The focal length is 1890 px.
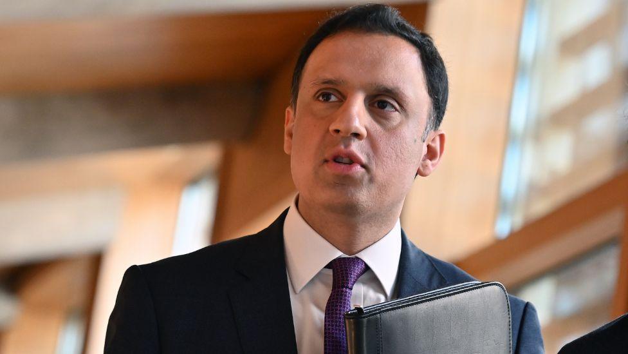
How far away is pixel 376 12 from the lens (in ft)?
12.9

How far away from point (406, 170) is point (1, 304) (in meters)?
26.5

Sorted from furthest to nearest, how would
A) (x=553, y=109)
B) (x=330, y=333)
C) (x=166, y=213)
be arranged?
(x=166, y=213), (x=553, y=109), (x=330, y=333)

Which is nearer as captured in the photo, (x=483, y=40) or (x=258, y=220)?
(x=483, y=40)

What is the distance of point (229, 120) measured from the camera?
1478 centimetres

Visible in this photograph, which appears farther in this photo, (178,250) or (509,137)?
(178,250)

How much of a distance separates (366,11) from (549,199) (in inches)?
227

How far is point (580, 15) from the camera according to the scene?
9.50m

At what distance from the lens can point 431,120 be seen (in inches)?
156

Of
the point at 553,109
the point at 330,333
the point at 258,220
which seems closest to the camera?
the point at 330,333

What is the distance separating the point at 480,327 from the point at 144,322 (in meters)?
0.62

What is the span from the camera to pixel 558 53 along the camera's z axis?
9945 mm

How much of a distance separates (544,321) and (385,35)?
5.38m

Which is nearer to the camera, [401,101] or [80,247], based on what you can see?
[401,101]

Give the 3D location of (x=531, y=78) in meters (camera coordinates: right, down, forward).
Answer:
(1.20, -0.54, 10.48)

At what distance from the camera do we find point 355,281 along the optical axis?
12.0ft

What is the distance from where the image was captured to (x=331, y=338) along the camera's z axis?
11.2 feet

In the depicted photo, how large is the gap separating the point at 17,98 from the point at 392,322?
1041cm

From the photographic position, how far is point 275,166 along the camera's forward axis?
44.1 feet

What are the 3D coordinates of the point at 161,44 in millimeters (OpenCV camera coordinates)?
(-889, -774, 11070)

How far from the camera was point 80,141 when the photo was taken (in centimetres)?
1387

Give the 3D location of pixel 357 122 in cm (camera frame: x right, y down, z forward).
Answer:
(8, -10, 350)

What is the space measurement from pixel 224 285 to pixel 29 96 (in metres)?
9.82
